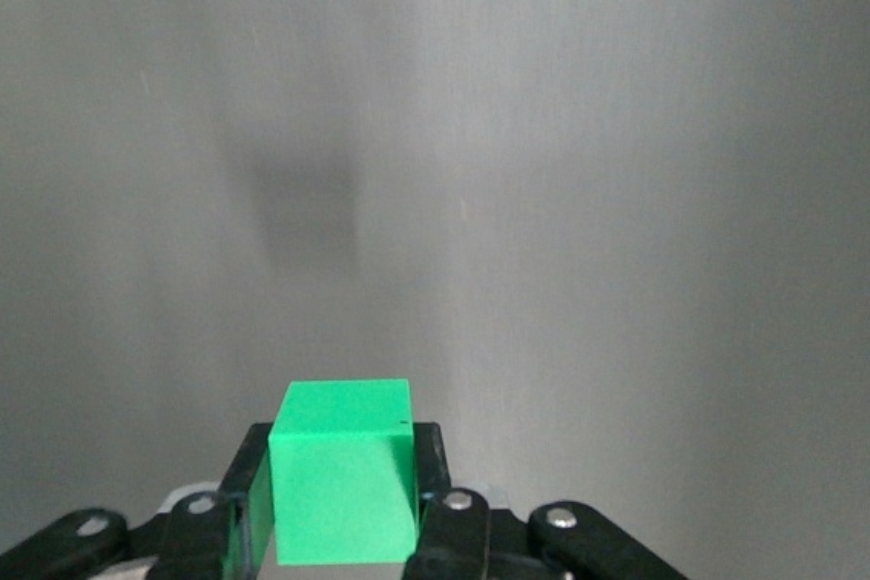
A grasp on the green cube located at column 342, row 477 requires a jaw opening of about 3 cm.
From the lens, the green cube located at column 342, row 477 is about 14 cm away.
